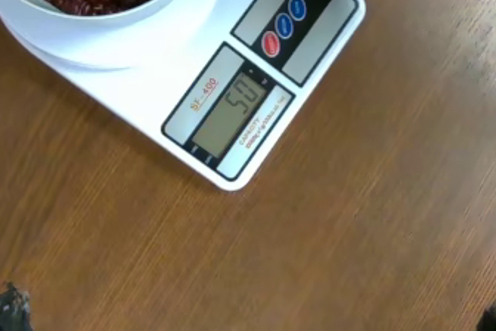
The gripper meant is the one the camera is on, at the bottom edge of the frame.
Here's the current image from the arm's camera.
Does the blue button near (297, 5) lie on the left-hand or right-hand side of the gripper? right
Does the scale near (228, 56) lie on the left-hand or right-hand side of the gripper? left
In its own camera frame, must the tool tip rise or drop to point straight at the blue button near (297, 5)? up
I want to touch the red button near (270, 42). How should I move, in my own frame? 0.7 cm right, 0.4 cm up, 23.0 cm forward
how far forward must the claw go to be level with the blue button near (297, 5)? 24.3 cm
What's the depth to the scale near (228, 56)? 29.6 cm
